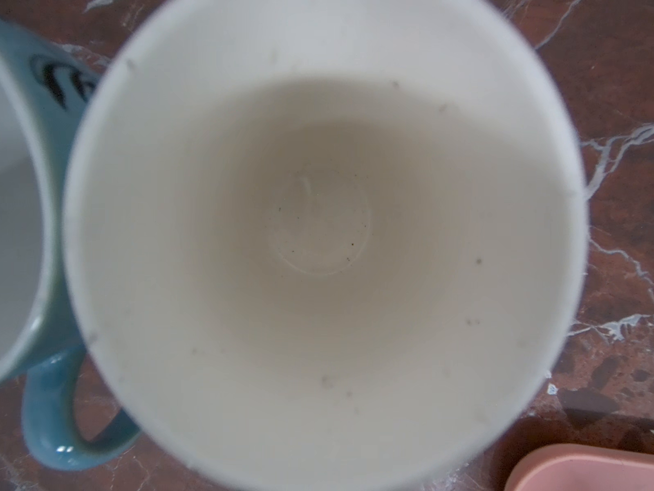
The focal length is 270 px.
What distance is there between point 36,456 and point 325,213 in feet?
0.40

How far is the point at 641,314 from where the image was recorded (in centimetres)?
14.6

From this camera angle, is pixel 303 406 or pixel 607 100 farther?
pixel 607 100

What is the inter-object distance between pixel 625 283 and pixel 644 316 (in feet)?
0.07

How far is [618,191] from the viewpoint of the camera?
13.9cm

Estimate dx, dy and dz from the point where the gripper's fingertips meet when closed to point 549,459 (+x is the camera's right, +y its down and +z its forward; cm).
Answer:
(11.8, 5.4, 5.0)

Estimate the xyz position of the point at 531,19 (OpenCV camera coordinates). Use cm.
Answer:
(9.8, -10.1, 13.2)

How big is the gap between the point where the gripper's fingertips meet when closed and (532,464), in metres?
0.14

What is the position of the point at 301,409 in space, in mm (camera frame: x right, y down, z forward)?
(-6, 35, 63)

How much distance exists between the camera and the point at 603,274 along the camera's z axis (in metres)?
0.14

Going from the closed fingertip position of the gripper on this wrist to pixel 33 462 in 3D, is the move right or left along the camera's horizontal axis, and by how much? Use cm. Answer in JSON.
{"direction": "left", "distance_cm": 20.2}

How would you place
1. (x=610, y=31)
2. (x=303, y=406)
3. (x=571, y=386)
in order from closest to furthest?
(x=303, y=406) → (x=610, y=31) → (x=571, y=386)

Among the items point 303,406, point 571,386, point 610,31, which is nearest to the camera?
point 303,406

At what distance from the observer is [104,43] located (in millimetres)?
148

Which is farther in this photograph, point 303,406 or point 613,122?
point 613,122

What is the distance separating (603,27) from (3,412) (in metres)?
0.41

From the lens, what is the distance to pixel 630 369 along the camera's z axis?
150mm

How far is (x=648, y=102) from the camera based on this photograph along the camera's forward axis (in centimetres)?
13.3

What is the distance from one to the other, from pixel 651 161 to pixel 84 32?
0.30 m

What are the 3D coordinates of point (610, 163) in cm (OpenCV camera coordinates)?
(14.2, -3.8, 13.8)

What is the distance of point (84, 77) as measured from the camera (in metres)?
0.06

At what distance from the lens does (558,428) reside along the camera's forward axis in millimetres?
157

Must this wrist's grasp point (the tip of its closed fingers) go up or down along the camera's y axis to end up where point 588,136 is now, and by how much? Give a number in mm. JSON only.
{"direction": "up", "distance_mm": 101}

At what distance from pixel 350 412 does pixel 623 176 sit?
175mm

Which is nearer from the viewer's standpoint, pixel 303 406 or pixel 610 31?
pixel 303 406

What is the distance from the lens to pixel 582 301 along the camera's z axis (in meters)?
0.15

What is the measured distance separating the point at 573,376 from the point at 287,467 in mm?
178
